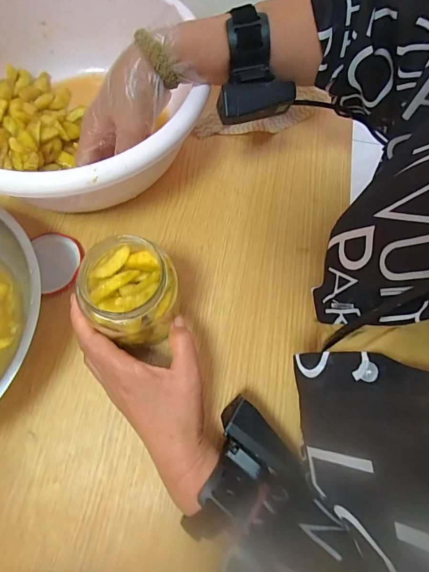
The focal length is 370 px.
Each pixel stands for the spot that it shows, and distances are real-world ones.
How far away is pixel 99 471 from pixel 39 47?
1.670 feet

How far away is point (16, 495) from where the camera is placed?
34.0 centimetres

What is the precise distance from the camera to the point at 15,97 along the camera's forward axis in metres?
0.43

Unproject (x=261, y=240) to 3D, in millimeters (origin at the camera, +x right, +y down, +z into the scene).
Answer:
(53, -56, 421)

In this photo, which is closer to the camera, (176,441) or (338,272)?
(338,272)

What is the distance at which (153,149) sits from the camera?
0.31 m

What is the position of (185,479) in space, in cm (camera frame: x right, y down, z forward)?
(-2.4, 14.1, 29.9)

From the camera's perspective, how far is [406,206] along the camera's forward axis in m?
0.23

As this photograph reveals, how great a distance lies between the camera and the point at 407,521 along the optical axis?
7.73 inches

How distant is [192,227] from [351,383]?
25.0 centimetres

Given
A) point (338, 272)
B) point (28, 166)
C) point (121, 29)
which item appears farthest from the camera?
point (121, 29)

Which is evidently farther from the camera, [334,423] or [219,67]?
[219,67]

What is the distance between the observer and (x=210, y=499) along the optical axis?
29.4 centimetres

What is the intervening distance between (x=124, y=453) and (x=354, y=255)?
0.871ft

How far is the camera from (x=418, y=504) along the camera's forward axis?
0.19 metres

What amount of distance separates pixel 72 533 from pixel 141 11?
0.55 m

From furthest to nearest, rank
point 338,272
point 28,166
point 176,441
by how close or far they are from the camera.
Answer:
point 28,166 > point 176,441 > point 338,272

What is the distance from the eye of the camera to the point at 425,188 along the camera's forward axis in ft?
0.73

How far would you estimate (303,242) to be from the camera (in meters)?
0.42

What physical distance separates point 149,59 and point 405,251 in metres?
0.25

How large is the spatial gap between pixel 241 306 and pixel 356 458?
7.76 inches

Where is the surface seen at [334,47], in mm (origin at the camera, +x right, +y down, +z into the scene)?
(102, -203, 288)

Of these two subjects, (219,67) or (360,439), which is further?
(219,67)
